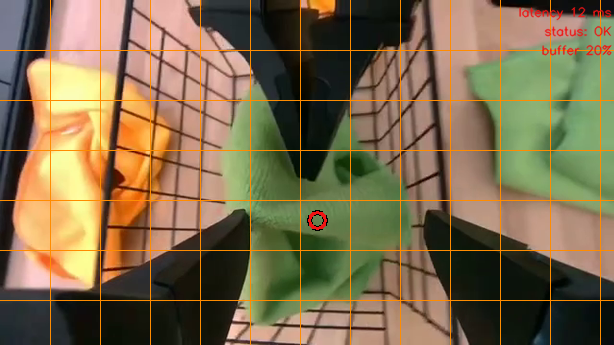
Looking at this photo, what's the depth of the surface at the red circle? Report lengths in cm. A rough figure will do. 12
